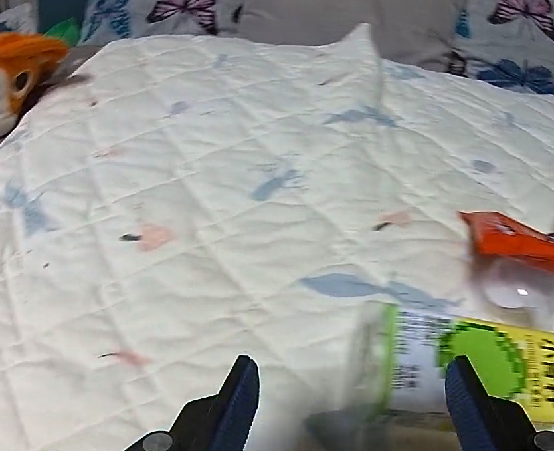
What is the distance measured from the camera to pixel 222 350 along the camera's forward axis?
8.61 inches

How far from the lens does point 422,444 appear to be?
0.585ft

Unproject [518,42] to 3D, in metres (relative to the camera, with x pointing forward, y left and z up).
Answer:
(0.897, -0.630, 0.521)

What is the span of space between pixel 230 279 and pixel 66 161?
0.670 ft

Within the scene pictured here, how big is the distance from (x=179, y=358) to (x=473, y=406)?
0.553 ft

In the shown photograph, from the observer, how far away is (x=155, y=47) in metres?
0.502

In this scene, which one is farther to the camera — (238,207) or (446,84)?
(446,84)

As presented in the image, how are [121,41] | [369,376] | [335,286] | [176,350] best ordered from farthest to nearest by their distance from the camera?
[121,41], [335,286], [176,350], [369,376]

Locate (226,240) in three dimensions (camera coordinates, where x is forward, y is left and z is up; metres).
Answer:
(0.275, 0.034, -0.010)

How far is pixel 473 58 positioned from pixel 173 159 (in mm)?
958

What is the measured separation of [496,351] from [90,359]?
0.219 metres

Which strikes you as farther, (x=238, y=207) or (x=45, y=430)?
(x=238, y=207)

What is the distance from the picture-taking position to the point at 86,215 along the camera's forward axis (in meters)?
0.289

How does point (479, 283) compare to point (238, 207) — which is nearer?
point (479, 283)

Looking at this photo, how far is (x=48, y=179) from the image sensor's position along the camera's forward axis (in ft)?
1.043

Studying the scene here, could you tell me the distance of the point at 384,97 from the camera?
0.419 meters

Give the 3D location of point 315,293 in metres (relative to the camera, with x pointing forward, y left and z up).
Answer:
(0.245, -0.023, -0.041)

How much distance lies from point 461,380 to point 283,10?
108.6 centimetres

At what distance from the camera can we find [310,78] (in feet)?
1.438

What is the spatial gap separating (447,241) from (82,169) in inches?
11.94

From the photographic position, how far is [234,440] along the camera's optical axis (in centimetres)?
9.0

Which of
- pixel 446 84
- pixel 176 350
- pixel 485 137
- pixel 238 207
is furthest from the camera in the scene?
pixel 446 84

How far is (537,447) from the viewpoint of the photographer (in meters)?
0.062
